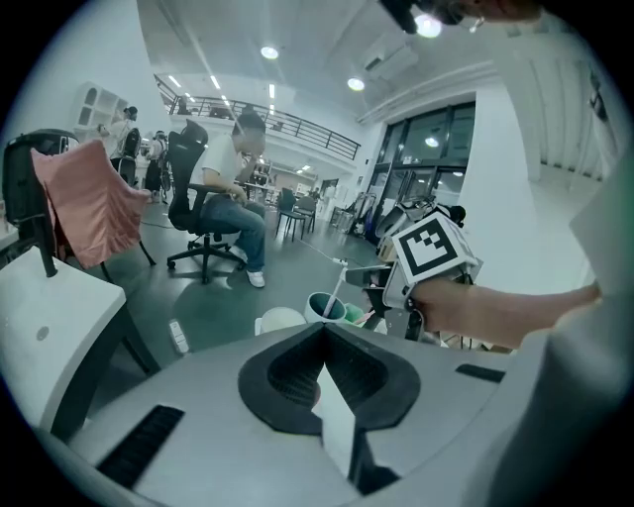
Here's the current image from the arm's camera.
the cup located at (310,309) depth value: 10.3 inches.
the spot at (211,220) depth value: 34.0 inches.
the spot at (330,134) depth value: 190.1 inches.
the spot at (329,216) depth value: 235.2 inches.
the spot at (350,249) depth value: 121.7 inches.
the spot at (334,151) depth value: 202.4 inches.
